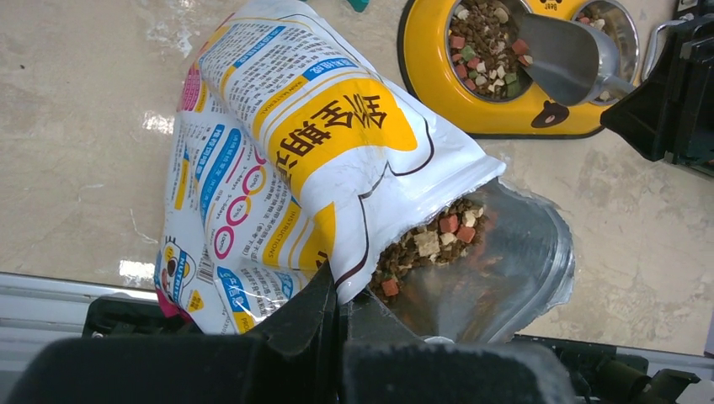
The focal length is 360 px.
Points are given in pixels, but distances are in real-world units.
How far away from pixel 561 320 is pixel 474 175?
49.9 cm

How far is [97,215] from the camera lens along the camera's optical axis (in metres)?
0.352

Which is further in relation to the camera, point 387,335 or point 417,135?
point 417,135

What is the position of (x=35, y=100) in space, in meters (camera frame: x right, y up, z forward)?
(-0.302, 0.097, 0.330)

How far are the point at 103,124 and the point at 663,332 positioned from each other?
0.884m

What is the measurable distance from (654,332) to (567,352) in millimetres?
210

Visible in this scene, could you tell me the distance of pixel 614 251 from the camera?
0.578 meters

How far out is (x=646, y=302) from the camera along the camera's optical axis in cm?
61.1

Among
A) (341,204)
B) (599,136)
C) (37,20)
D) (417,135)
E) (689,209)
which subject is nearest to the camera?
(341,204)

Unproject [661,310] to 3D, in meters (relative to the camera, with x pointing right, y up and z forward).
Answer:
(0.522, -0.185, 0.625)

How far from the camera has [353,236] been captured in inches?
4.86

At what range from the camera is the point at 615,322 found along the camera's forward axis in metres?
0.591

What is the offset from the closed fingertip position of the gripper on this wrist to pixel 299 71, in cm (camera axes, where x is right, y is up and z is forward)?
(-2.3, 8.9, 2.6)

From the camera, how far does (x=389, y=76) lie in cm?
43.7

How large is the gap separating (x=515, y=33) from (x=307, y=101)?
39.1cm

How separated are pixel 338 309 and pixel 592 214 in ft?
1.930

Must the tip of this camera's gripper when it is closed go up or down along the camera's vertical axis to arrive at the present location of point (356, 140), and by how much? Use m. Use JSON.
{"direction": "up", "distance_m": 0.051}

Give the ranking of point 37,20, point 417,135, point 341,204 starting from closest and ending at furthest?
point 341,204, point 417,135, point 37,20

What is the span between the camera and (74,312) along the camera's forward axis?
1.150 feet

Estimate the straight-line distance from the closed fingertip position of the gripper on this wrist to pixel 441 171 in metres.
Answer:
0.061

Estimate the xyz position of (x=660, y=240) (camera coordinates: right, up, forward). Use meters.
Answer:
(0.509, -0.060, 0.611)

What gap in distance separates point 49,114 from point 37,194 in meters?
0.075

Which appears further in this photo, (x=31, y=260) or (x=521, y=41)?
(x=521, y=41)

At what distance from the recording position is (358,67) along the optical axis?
7.03 inches

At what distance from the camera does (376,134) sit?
0.518ft

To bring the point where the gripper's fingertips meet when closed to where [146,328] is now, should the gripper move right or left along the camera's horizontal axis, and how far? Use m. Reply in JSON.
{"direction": "left", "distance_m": 0.211}

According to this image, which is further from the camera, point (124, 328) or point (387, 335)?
point (124, 328)
